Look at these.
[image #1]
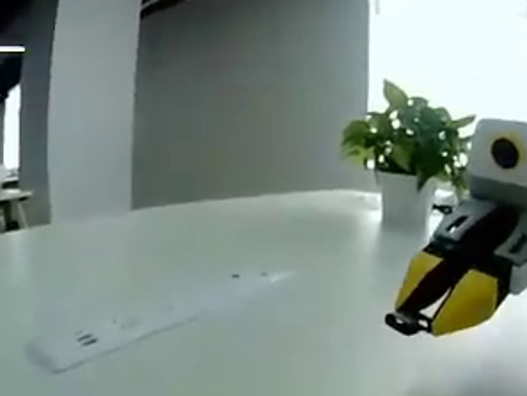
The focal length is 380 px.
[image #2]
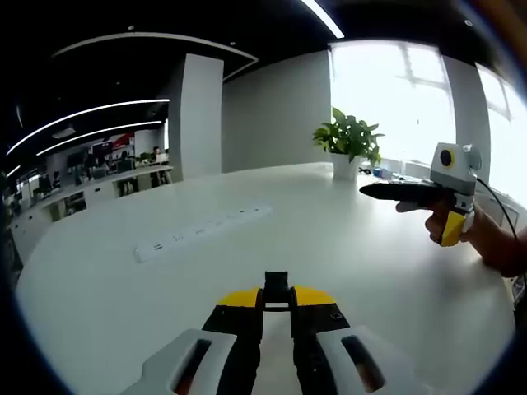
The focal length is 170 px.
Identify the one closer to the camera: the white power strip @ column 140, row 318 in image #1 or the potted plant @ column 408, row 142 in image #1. The white power strip
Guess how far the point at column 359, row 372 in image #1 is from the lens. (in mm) 235 mm
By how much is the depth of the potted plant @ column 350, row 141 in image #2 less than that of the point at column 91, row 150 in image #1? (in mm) 1685 mm
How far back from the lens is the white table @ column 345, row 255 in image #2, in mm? 234 mm
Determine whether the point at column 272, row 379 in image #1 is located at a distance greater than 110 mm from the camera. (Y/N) Y
